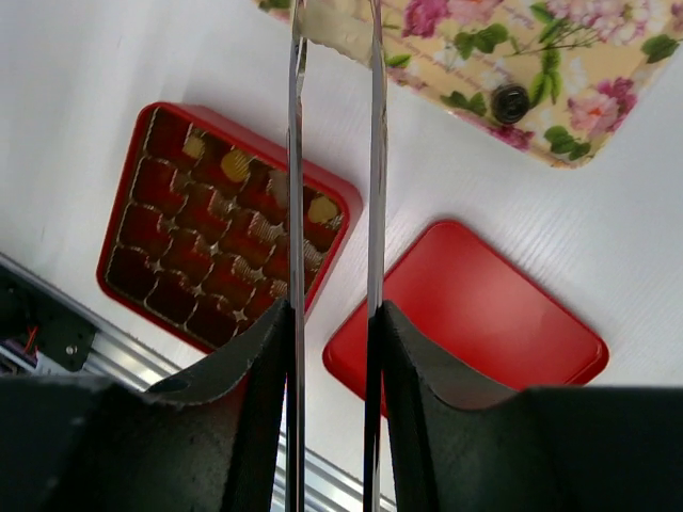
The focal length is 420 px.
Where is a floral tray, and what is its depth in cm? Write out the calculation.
Location: (584, 58)
Opposite edges: (398, 83), (648, 83)
Size in the image = 648 − 398 = 250 px
Physical size ≈ 16.5 cm
Distance = focal length × physical size / size in the image = 420 × 16.5 / 250 = 27.7 cm
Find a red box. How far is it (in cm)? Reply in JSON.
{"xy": [195, 253], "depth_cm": 36.7}
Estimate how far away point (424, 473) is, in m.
0.07
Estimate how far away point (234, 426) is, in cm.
7.0
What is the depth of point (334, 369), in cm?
39.9
